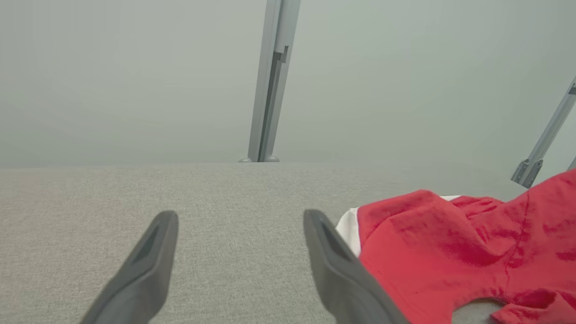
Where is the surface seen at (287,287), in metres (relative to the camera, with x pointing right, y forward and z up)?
(-0.001, 0.251, -0.099)

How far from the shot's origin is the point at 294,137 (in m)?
0.825

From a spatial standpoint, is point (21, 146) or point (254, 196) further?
point (21, 146)

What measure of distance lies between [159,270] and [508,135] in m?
1.272

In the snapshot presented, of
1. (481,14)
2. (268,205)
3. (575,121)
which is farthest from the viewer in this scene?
(575,121)

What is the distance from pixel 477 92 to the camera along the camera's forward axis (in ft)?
3.170

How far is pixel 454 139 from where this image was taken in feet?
3.379

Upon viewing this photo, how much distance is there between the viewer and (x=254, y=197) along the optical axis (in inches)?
14.40

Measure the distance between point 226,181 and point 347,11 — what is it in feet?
1.692

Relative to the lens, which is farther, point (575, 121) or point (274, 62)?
point (575, 121)

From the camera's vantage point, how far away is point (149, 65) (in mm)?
595

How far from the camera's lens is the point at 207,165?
1.443 feet

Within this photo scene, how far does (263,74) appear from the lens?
708 millimetres

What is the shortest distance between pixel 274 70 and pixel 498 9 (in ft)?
1.943

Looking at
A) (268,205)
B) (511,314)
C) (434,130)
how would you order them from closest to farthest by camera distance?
(511,314)
(268,205)
(434,130)

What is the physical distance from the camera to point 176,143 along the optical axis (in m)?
0.692

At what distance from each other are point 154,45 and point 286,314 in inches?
21.59

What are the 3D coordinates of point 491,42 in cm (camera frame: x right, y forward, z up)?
(52.4, 89.7, 30.9)

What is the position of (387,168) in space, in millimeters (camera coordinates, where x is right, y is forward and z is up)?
(158, 539, -11)

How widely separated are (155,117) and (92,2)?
23.2cm

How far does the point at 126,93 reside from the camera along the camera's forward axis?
601 millimetres

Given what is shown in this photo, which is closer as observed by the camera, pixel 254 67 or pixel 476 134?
pixel 254 67

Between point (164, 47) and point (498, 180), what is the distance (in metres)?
0.646
